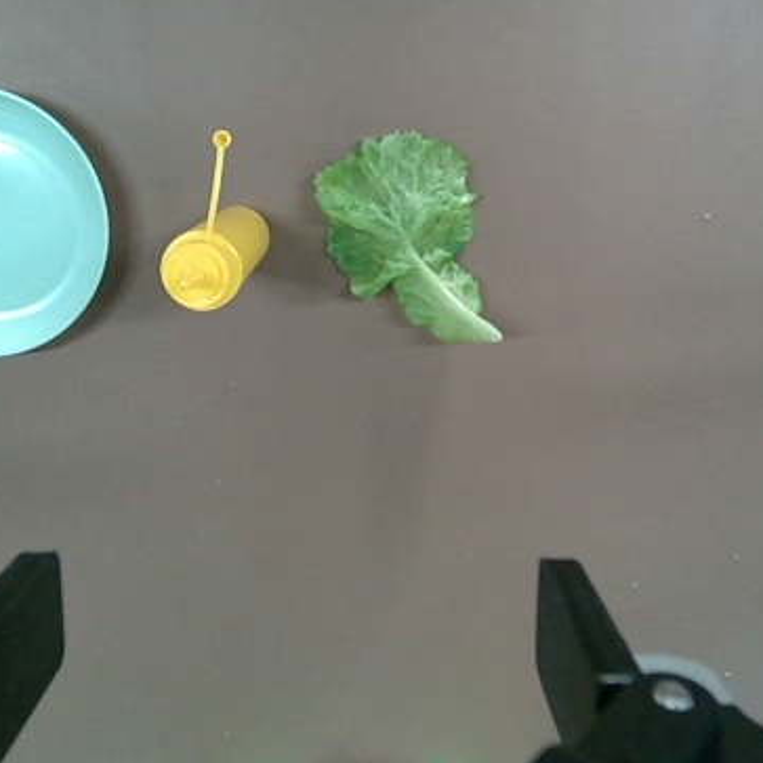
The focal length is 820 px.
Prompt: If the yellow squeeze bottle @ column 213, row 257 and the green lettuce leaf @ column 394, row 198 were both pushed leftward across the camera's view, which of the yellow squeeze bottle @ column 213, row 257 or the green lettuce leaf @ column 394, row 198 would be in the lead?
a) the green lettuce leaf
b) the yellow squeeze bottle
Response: b

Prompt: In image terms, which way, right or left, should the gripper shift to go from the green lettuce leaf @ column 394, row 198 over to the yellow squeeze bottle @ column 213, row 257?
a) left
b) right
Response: a

